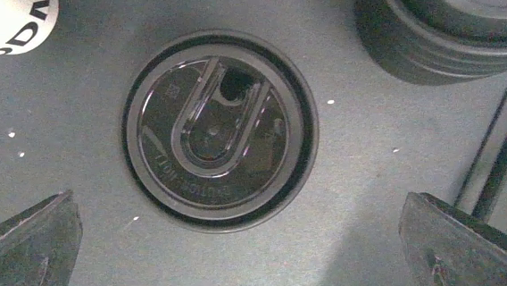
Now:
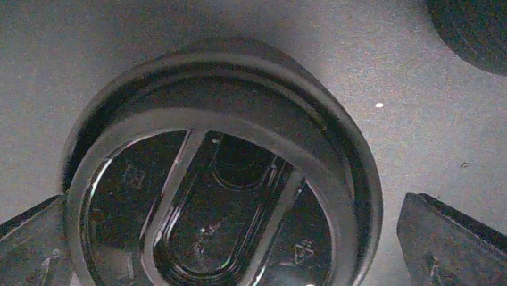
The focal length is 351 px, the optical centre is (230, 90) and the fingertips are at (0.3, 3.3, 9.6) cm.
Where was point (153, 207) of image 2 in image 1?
[183, 109]
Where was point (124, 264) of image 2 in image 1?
[161, 148]
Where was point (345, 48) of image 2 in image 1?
[305, 60]
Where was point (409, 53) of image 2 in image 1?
[348, 65]
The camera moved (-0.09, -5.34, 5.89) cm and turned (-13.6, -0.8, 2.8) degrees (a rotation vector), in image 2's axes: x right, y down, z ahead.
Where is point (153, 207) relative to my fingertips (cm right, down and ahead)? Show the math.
In image 1: (183, 109)
Lens distortion: small
Without the rotation = (183, 109) rotated by (13.6, 0.8, -2.8) degrees = (186, 27)
Shift in y = 27 - 207 = -180 px
Pixels from centre = 27 - 90 = -63 px
Depth = (focal length × move down - pixels from centre × move ahead) / shift = (351 × (-5.34) - (-63) × 5.89) / (-180) = (-1874.34 - (-371.07)) / (-180) = -1503.27 / (-180) = 8.4 cm
Right of the camera = (x - centre x) × depth / focal length = (153 - 230) × 8.4 / 351 = -1.8 cm
Down from the camera = (y - centre y) × depth / focal length = (207 - 90) × 8.4 / 351 = 2.8 cm
Offset = (right, down, depth) - fingertips = (-1.8, 2.8, 8.4) - (0.3, 3.3, 9.6) = (-2.1, -0.5, -1.2) cm
Would the fingertips close on that exact spot? maybe
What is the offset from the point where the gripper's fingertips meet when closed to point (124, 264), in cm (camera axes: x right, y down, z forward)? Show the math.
In image 1: (161, 148)
Lens distortion: small
Without the rotation = (161, 148) rotated by (13.6, 0.8, -2.8) degrees = (168, 67)
Shift in y = 67 - 264 = -197 px
Pixels from centre = 67 - 90 = -23 px
Depth = (focal length × move down - pixels from centre × move ahead) / shift = (351 × (-5.34) - (-23) × 5.89) / (-197) = (-1874.34 - (-135.47)) / (-197) = -1738.87 / (-197) = 8.8 cm
Right of the camera = (x - centre x) × depth / focal length = (124 - 230) × 8.8 / 351 = -2.7 cm
Down from the camera = (y - centre y) × depth / focal length = (264 - 90) × 8.8 / 351 = 4.4 cm
Offset = (right, down, depth) - fingertips = (-2.7, 4.4, 8.8) - (0.3, 3.3, 9.6) = (-3.0, 1.1, -0.8) cm
Would the fingertips close on that exact spot? maybe
